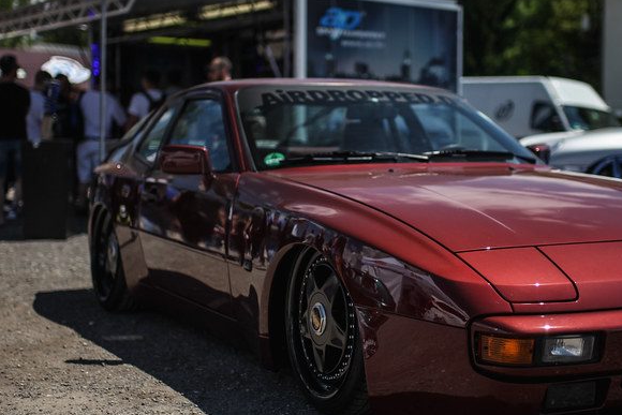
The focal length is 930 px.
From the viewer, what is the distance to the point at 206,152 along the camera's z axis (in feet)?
14.1

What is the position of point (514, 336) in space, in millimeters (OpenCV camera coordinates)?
(595, 377, 2717)

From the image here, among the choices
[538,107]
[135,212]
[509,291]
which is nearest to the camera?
[509,291]

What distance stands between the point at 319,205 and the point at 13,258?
5.31m

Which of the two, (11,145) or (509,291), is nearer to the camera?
(509,291)

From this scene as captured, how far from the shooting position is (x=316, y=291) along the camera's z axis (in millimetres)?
3457

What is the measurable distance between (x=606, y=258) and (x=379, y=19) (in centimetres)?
823

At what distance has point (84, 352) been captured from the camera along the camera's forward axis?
4.67m

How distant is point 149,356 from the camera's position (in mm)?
4540

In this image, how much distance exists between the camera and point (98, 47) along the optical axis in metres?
14.2

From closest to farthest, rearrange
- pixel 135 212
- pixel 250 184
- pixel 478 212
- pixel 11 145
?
pixel 478 212
pixel 250 184
pixel 135 212
pixel 11 145

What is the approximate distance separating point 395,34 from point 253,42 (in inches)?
105

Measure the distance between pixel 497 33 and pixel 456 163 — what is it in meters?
35.9

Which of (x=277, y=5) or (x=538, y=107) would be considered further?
(x=538, y=107)

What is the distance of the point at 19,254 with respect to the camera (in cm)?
844

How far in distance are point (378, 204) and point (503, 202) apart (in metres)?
0.50

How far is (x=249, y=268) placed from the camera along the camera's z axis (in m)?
3.84

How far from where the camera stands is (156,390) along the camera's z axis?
12.9ft

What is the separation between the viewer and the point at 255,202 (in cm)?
390

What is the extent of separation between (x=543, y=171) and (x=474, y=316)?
5.78 feet

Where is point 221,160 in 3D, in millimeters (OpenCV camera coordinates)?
(-419, -222, 4415)

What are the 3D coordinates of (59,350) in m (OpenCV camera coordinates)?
(-1.24, 0.70, 4.71)

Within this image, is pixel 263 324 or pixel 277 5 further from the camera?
pixel 277 5
